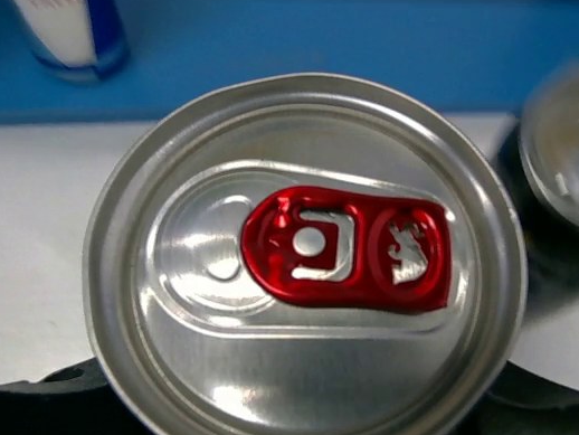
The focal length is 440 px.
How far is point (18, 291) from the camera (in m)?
0.212
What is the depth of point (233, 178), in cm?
7.7
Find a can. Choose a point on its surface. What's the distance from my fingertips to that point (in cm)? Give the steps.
Where the fingertips would meet: at (317, 297), depth ≈ 14.9 cm
Can: at (66, 10), depth ≈ 22.4 cm
Ahead = object depth − fingertip depth = 22.4 − 14.9 = 7.5 cm
Right of the fingertips ≈ -13.3 cm
Down from the fingertips ≈ -13.9 cm
Total distance = √(ahead² + right² + down²) = √(7.5² + (-13.3)² + (-13.9)²) = 20.6 cm
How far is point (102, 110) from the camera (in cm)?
25.3
